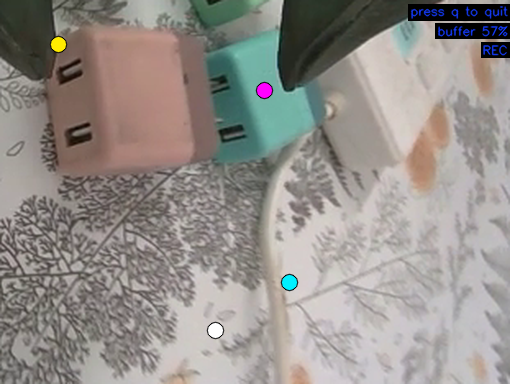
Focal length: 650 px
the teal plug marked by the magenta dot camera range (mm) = 225
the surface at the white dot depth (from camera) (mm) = 229
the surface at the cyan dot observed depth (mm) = 268
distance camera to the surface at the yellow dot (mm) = 176
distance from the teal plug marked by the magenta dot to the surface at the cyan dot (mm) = 84
